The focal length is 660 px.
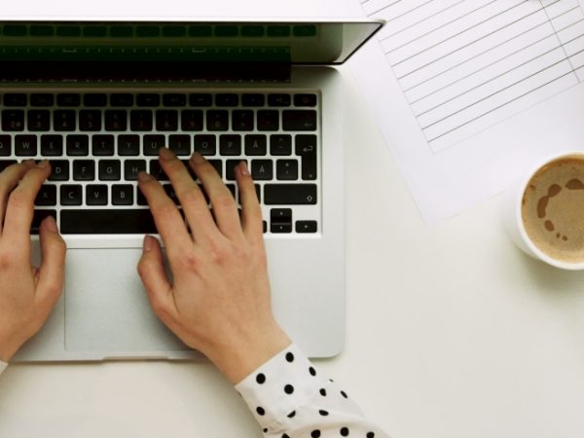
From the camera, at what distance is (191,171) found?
0.62 meters

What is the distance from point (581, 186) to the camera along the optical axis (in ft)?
2.16

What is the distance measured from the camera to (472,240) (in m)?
0.68

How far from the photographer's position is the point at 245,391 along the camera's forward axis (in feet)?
1.99

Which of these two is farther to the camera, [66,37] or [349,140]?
[349,140]

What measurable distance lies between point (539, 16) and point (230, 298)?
43 cm

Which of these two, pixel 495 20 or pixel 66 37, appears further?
pixel 495 20

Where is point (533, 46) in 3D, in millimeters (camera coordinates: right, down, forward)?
(245, -176, 695)

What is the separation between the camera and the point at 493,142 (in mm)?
682

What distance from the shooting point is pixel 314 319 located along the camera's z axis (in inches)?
25.1

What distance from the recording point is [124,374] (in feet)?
2.08

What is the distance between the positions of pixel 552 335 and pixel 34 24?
57 cm

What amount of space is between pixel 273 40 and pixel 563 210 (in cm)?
33

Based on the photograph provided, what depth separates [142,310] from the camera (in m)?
0.62

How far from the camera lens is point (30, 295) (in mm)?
579

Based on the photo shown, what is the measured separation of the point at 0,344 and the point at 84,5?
1.10 feet

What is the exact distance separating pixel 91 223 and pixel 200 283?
0.12 metres

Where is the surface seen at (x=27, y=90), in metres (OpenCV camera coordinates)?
(-0.25, -0.12, 0.60)

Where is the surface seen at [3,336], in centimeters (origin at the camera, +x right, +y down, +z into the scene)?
(-26, 11, 58)

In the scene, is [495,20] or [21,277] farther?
[495,20]

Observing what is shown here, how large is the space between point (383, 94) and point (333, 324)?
0.77 feet
